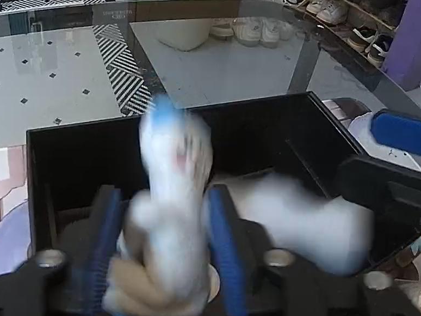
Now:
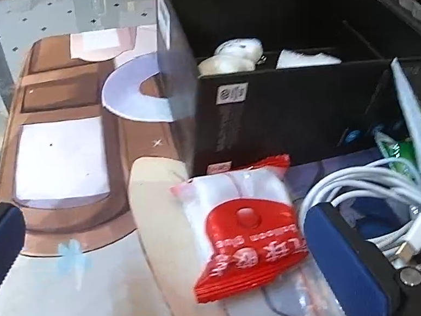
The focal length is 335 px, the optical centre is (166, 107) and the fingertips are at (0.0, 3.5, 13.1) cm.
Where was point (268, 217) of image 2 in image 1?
out of view
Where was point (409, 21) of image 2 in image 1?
[358, 148]
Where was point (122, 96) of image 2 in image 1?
[8, 262]
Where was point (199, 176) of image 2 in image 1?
out of view
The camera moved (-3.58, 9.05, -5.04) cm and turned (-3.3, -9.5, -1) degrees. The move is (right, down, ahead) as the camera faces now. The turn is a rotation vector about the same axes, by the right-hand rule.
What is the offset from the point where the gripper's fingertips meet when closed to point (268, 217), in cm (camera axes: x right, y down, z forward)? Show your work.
In image 1: out of view, so can't triangulate
Depth ≈ 14.2 cm
Right of the camera ≈ 4.7 cm
Down from the camera ≈ 5.0 cm
From the fingertips = (right, down, depth) - fingertips = (4.7, 5.0, 14.2) - (0.0, 3.5, 13.1) = (4.7, 1.5, 1.1) cm
Between the fingers? maybe
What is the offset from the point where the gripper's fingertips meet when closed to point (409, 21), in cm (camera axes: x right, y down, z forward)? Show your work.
In image 1: (358, 148)
Lens distortion: too large to triangulate
Depth ≈ 18.7 cm
Right of the camera ≈ 17.4 cm
Down from the camera ≈ -6.2 cm
From the fingertips = (right, down, depth) - fingertips = (17.4, -6.2, 18.7) - (0.0, 3.5, 13.1) = (17.4, -9.7, 5.6) cm
Between the fingers? no
